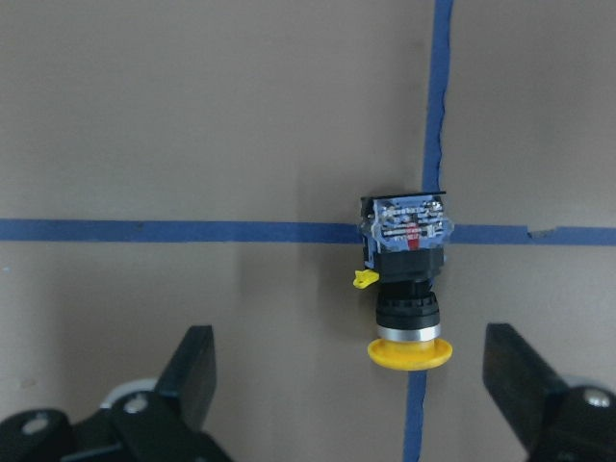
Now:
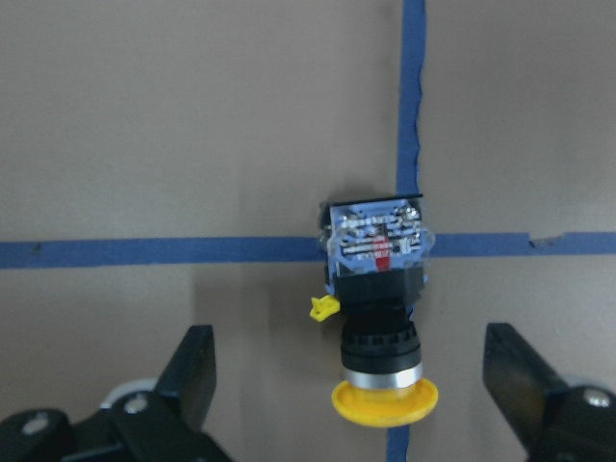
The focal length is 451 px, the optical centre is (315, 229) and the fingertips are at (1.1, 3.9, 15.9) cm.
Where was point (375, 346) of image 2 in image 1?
[405, 308]
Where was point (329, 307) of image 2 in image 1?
[370, 277]
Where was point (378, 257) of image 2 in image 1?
[410, 239]
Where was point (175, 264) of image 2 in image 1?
[246, 242]
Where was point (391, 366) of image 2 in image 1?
[416, 324]
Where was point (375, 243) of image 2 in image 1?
[408, 228]
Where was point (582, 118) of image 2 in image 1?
[574, 135]
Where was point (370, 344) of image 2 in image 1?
[401, 307]
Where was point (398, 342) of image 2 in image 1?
[423, 305]
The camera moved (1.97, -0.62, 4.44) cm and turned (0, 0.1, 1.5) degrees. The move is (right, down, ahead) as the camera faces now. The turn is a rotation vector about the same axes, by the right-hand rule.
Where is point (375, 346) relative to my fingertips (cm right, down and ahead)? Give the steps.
In image 1: (405, 308)
Lens distortion: small
Without the rotation = (405, 308) rotated by (0, -0.1, -1.5) degrees = (406, 306)
Parallax in y = 306 - 346 = -40 px
Pixels from centre = 306 - 229 = 77 px
Depth = (focal length × move down - pixels from centre × move ahead) / parallax = (451 × (-0.62) - 77 × 4.44) / (-40) = (-279.62 - 341.88) / (-40) = -621.5 / (-40) = 15.5 cm
Right of the camera = (x - centre x) × depth / focal length = (375 - 315) × 15.5 / 451 = 2.1 cm
Down from the camera = (y - centre y) × depth / focal length = (346 - 229) × 15.5 / 451 = 4.0 cm
Offset = (right, down, depth) - fingertips = (2.1, 4.0, 15.5) - (1.1, 3.9, 15.9) = (1.0, 0.1, -0.4) cm
Between the fingers? yes
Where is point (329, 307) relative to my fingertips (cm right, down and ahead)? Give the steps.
In image 1: (370, 277)
Lens distortion: small
Without the rotation = (370, 277) rotated by (0, -0.1, -1.5) degrees = (370, 276)
Parallax in x = 370 - 329 = 41 px
Pixels from centre = 370 - 315 = 55 px
Depth = (focal length × move right - pixels from centre × move ahead) / parallax = (451 × 1.97 - 55 × 4.44) / 41 = (888.47 - 244.2) / 41 = 644.27 / 41 = 15.7 cm
Right of the camera = (x - centre x) × depth / focal length = (329 - 315) × 15.7 / 451 = 0.5 cm
Down from the camera = (y - centre y) × depth / focal length = (307 - 229) × 15.7 / 451 = 2.7 cm
Offset = (right, down, depth) - fingertips = (0.5, 2.7, 15.7) - (1.1, 3.9, 15.9) = (-0.6, -1.2, -0.2) cm
Between the fingers? maybe
